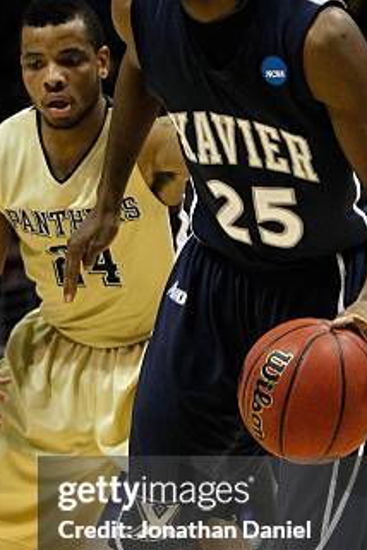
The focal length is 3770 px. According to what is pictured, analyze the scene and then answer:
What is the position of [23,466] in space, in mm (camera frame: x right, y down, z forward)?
(-365, 437, 8567)

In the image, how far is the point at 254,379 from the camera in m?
6.57

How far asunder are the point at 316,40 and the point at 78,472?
2.09 metres

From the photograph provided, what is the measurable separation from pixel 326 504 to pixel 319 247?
1.62 feet

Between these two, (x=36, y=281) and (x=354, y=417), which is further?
(x=36, y=281)

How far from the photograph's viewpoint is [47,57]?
28.2 feet

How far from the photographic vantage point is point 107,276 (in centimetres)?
873

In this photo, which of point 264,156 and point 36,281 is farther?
point 36,281

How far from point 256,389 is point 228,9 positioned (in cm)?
89

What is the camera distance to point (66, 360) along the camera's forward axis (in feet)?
29.0

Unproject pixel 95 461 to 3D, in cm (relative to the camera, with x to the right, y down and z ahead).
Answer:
(-20, 43, 865)

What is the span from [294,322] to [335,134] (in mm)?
449

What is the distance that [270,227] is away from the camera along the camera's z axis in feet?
23.5

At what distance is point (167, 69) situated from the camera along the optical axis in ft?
24.1

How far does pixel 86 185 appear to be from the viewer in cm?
872

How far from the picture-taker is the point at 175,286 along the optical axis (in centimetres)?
764

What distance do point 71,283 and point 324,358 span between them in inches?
59.8

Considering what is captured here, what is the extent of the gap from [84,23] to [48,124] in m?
0.29

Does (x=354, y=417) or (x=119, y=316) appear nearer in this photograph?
(x=354, y=417)

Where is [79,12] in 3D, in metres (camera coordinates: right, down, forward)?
(-0.24, -0.60, 8.65)

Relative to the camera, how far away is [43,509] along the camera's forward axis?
27.9ft
